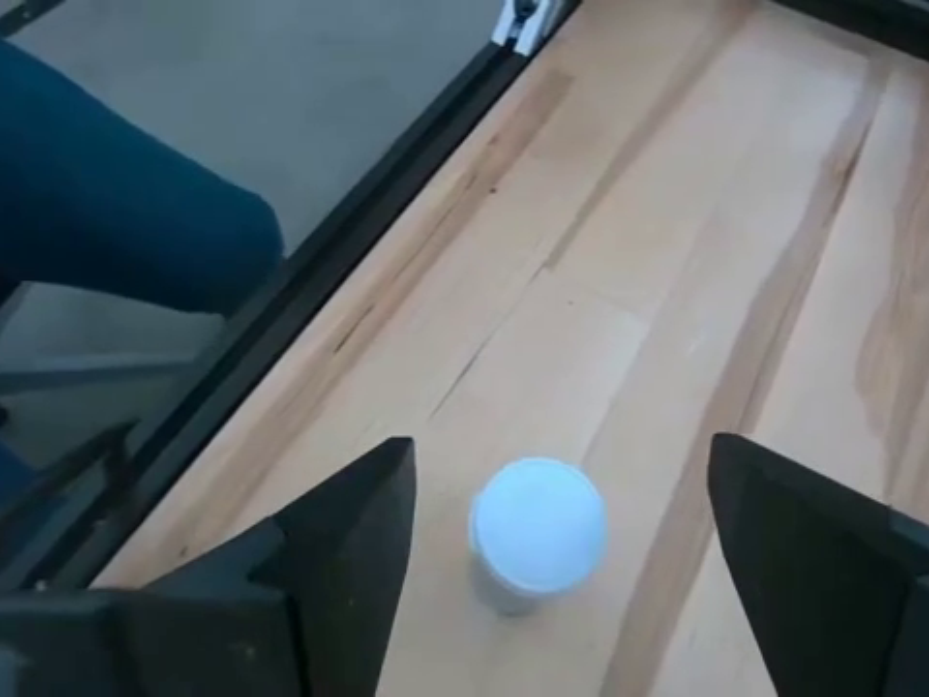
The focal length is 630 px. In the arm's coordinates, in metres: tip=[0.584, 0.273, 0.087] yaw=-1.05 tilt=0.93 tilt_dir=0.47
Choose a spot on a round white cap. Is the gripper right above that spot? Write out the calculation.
Round white cap: pixel (537, 527)
Going straight down, the gripper lands at: (536, 489)
Gap right in the image ~ 0.000 m
Gap up in the image ~ -0.007 m
Image right, in the arm's axes = (cos(yaw), sin(yaw)) = (cos(-1.05), sin(-1.05)) = (0.498, -0.867)
Image up, in the arm's axes = (-sin(yaw), cos(yaw)) = (0.867, 0.498)
Move = gap right * image right + gap up * image up = 0.000 * (0.498, -0.867) + (-0.007) * (0.867, 0.498) = (-0.006, -0.003) m
New position = tip + move = (0.584, 0.273) + (-0.006, -0.003) = (0.578, 0.270) m
Distance to move = sqrt((-0.006)**2 + (-0.003)**2) = 0.007 m
Lined up (within 0.02 m)? 0.007 < 0.02, so yes
